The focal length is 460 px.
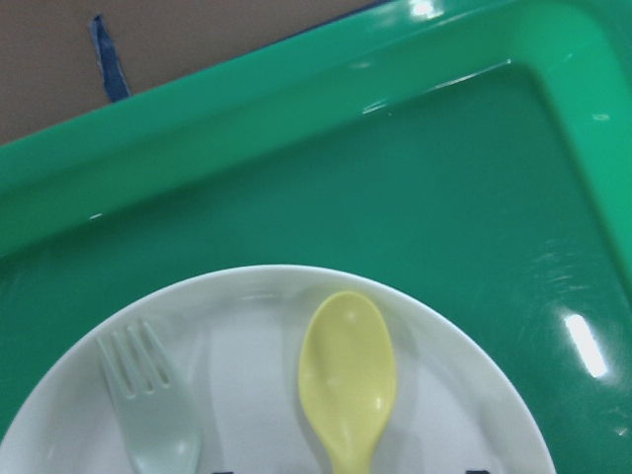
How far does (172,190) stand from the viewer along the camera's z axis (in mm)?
167

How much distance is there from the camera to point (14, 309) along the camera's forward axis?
0.162 metres

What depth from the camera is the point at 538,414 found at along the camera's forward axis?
16.9 cm

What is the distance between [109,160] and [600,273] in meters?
0.179

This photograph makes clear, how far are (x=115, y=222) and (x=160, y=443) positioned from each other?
7.8cm

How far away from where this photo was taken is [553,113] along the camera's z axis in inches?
6.99

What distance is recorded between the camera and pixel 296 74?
14.5cm

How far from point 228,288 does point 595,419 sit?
14.3cm

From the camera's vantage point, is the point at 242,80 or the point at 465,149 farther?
the point at 465,149

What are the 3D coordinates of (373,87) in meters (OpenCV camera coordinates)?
(0.020, -0.055, 0.164)

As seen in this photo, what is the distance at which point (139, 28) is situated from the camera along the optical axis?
172 millimetres

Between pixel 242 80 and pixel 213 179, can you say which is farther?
pixel 213 179

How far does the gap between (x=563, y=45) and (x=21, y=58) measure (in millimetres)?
200

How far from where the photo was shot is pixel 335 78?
0.152m

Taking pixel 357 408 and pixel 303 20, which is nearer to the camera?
pixel 357 408

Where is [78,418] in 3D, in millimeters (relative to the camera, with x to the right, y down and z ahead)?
(-79, 59, 151)

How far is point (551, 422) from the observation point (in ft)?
0.554

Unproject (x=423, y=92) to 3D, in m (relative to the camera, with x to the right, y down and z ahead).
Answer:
(0.041, -0.056, 0.175)

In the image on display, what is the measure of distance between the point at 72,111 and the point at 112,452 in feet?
0.400

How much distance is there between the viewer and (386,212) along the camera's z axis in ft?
0.563

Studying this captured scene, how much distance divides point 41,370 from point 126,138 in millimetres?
89
